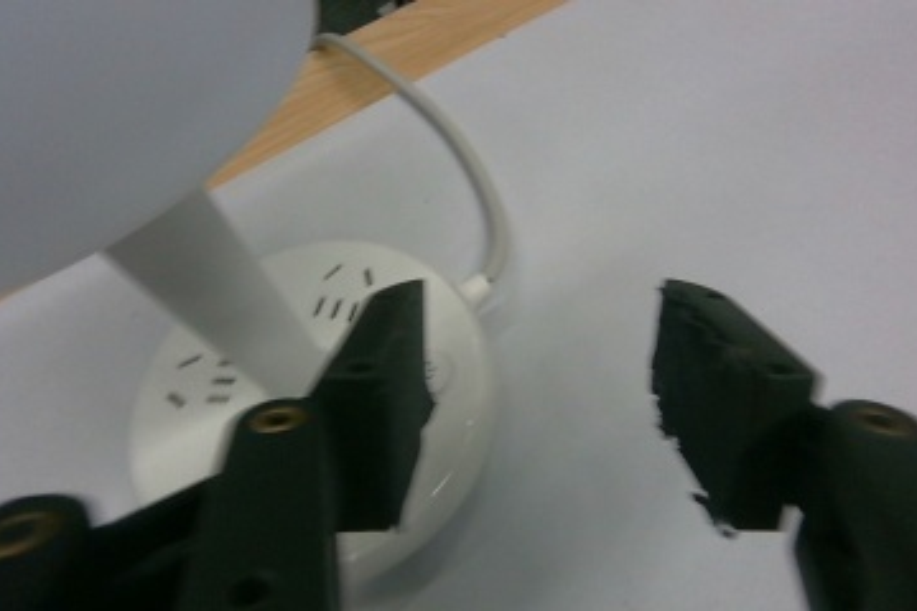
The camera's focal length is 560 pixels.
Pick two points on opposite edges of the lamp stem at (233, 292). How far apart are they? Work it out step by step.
True span ≈ 2.0 cm
Endpoints: (195, 331), (258, 268)
Span in the image = √((258 − 195)² + (331 − 268)²) = 89 px
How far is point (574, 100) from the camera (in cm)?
27.7
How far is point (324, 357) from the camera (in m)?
0.171
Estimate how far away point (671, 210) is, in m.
0.237
